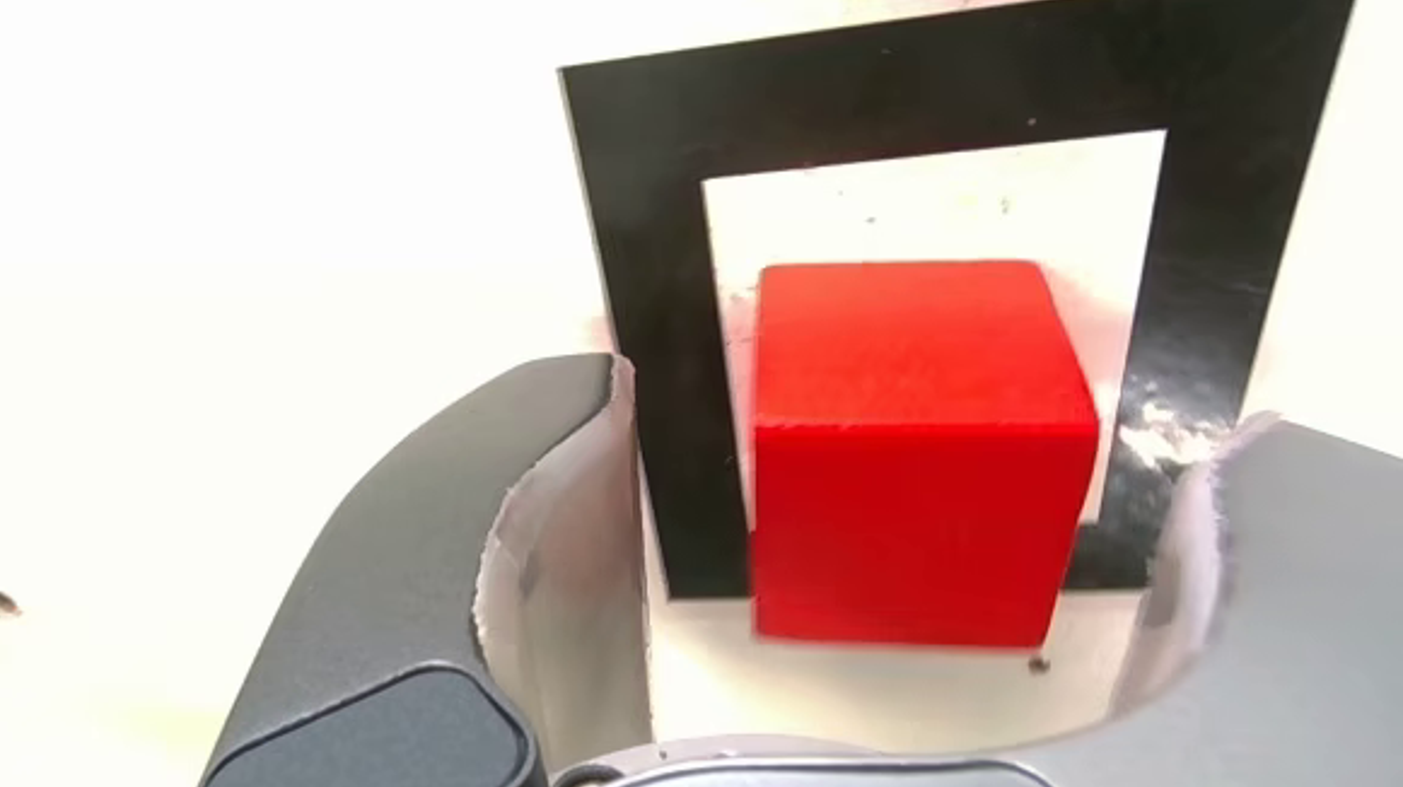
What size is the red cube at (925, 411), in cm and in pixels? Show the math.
Physical span ≈ 5.5 cm
Edge pixels: (922, 644), (927, 263)
Apparent span = √((927 - 922)² + (644 - 263)²) = 381 px
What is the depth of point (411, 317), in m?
0.158
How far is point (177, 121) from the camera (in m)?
0.142
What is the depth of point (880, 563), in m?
0.121
